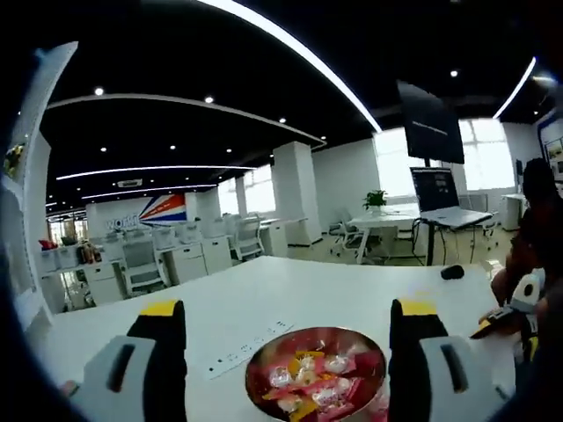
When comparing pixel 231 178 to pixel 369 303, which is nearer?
pixel 369 303

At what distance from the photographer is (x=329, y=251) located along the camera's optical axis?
3681 millimetres

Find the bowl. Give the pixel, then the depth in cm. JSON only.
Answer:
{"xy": [316, 373], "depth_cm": 20.5}

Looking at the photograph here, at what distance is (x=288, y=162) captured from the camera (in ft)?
14.690

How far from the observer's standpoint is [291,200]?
450.9 cm

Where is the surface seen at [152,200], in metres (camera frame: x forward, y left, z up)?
(5.537, 5.021, 0.503)

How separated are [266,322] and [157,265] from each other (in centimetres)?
182.5

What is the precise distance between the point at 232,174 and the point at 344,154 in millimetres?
3632

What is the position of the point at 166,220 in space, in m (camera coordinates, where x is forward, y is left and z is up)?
(5.536, 4.275, -0.203)

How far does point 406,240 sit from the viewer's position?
3.472 meters

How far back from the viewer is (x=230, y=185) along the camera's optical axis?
5.928 m

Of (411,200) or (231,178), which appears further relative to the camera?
(231,178)

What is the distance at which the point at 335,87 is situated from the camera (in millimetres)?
2051

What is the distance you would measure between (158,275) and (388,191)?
16.261 feet

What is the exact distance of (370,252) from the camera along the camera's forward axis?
2.391m

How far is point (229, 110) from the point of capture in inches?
100.39

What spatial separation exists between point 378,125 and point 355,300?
13.648ft

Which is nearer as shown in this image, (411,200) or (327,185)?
(411,200)
